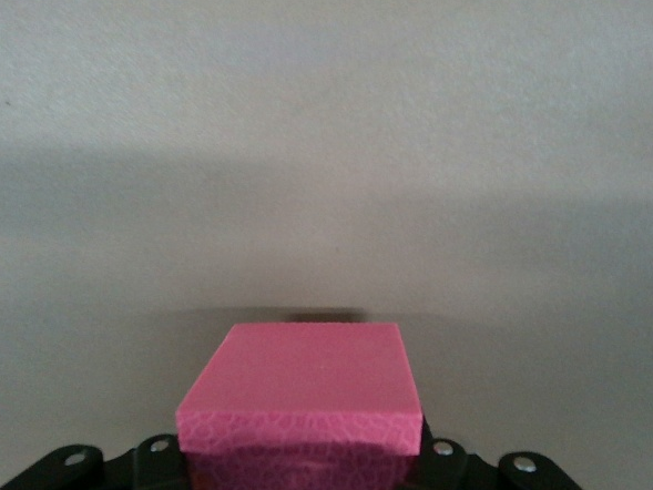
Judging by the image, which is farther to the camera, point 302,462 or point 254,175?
point 254,175

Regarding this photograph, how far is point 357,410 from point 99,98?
14.8 cm

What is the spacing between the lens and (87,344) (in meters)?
0.188

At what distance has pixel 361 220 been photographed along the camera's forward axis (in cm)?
17.3

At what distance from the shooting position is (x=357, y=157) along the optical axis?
6.63 inches

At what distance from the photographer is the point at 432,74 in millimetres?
161

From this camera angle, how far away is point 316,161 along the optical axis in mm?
169

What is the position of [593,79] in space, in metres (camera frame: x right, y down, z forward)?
(0.101, -0.063, 0.160)

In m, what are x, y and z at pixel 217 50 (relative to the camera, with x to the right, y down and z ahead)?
(-0.040, -0.072, 0.162)

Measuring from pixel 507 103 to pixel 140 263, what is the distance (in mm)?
159

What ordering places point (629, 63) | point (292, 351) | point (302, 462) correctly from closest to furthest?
point (302, 462) < point (292, 351) < point (629, 63)

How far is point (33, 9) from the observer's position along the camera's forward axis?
161mm

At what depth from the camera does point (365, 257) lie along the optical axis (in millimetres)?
176

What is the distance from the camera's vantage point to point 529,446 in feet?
0.630

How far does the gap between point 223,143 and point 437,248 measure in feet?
0.311

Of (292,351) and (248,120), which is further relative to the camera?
(248,120)

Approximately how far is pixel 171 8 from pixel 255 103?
0.044 meters

